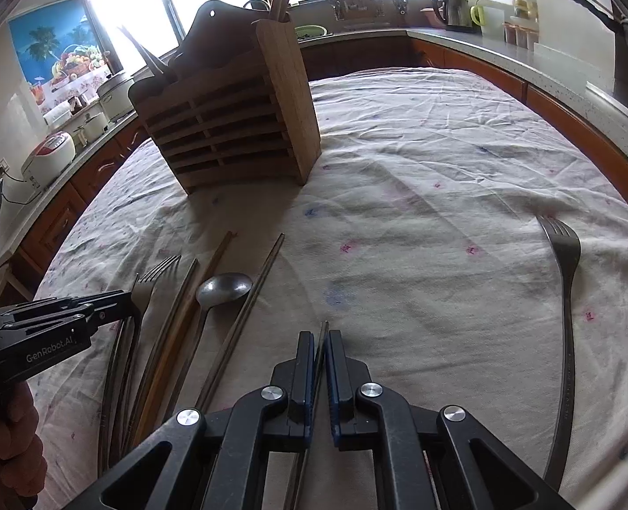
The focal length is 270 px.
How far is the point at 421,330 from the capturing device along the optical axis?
4.70 inches

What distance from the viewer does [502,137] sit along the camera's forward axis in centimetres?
21.1

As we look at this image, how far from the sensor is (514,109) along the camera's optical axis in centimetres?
25.6

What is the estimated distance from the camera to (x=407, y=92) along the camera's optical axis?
332mm

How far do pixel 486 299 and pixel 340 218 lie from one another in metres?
0.107

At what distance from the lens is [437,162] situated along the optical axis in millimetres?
201

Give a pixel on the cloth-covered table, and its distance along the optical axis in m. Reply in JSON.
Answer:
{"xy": [442, 143], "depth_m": 0.219}

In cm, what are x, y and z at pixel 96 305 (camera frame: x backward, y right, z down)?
(-13.8, -14.7, 3.2)

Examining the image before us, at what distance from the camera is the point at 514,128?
0.728 feet

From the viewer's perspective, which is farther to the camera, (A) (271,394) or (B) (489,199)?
(B) (489,199)

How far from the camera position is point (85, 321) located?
108mm

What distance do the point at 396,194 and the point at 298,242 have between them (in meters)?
0.078

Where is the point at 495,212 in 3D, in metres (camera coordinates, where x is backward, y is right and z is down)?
(-0.154, 0.124, -0.031)

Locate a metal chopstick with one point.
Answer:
(321,341)

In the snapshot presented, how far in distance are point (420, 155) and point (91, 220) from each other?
477 millimetres

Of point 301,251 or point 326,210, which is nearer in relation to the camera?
point 301,251

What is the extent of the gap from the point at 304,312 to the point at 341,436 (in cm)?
8.5

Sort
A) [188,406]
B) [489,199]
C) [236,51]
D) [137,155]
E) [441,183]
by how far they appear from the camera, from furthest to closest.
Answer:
[137,155], [441,183], [489,199], [236,51], [188,406]

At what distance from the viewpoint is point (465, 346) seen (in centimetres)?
10.7
